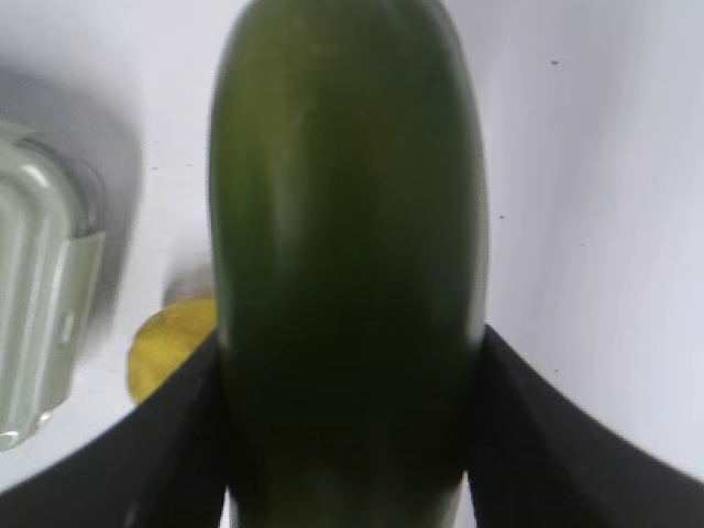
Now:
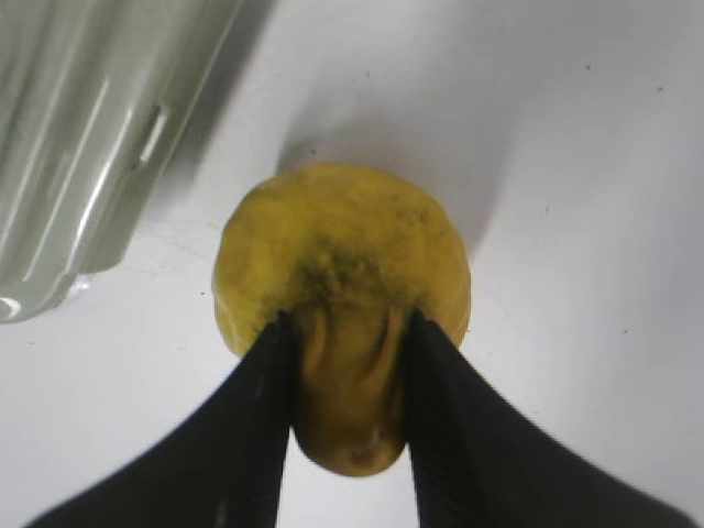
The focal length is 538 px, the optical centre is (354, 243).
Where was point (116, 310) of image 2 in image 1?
[79, 421]
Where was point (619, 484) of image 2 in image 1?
on the gripper
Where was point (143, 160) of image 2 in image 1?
[65, 340]
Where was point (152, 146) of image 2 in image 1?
[68, 332]
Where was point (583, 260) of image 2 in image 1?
hidden
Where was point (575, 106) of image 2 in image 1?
hidden
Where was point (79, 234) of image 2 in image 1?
[36, 392]
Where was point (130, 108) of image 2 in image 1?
[49, 317]
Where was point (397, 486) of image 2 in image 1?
hidden
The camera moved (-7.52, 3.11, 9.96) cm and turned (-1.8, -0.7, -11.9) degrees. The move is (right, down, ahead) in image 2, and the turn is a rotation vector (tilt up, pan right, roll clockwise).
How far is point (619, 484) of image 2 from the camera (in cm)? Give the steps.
Same point in image 1: it moves with the camera, so can't triangulate
Depth by eye: about 6.4 cm
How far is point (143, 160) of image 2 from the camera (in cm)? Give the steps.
Same point in image 1: (65, 340)
Lens distortion: small
Without the rotation = (65, 340) rotated by (1.8, 0.7, 11.9) degrees = (62, 262)
Shift in y = 262 - 160 = 102 px
Pixels from centre = 262 - 243 = 19 px
Depth = (focal length * move down - pixels from centre * move ahead) / shift = (538 * 3.11 - 19 * 9.96) / 102 = (1673.18 - 189.24) / 102 = 1483.94 / 102 = 14.5 cm
